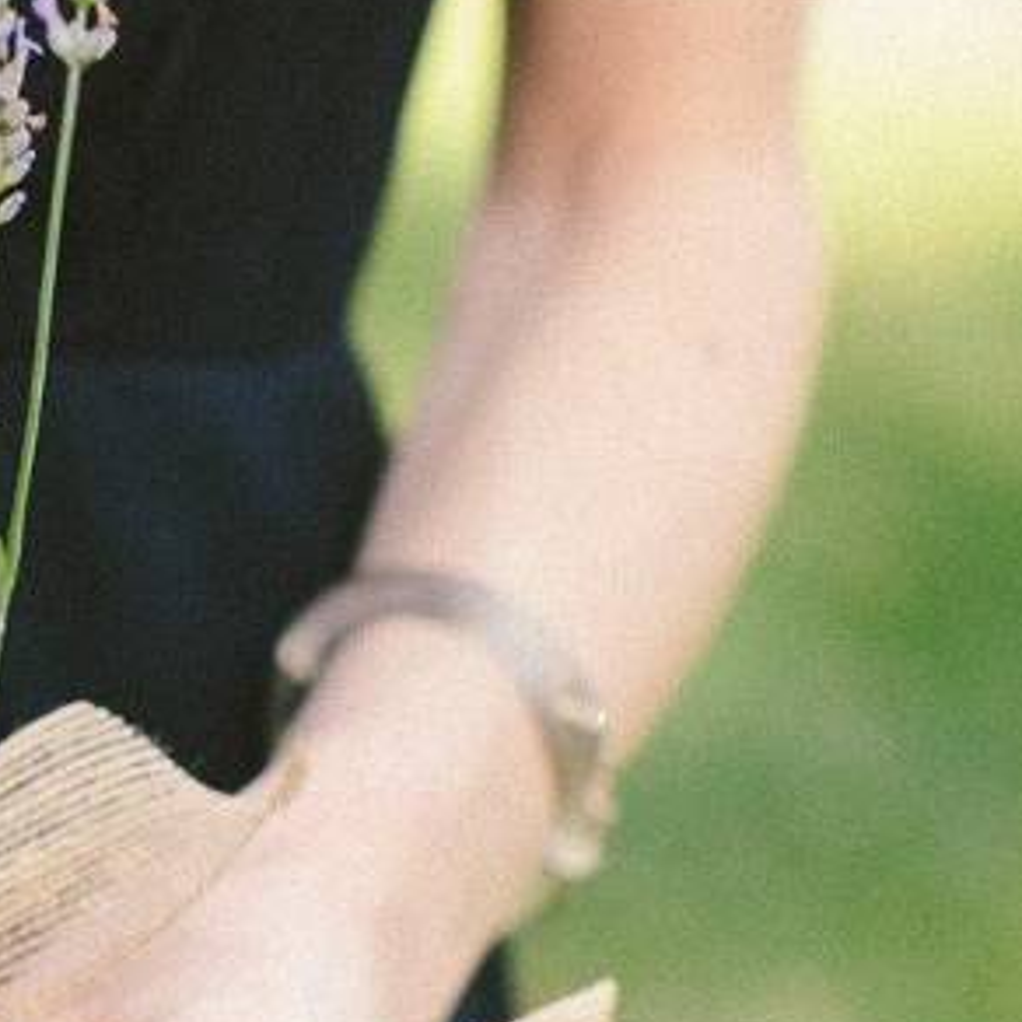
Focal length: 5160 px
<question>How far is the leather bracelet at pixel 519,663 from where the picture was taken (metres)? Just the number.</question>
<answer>1.012</answer>
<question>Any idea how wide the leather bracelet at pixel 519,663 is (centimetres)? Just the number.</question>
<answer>6.7</answer>
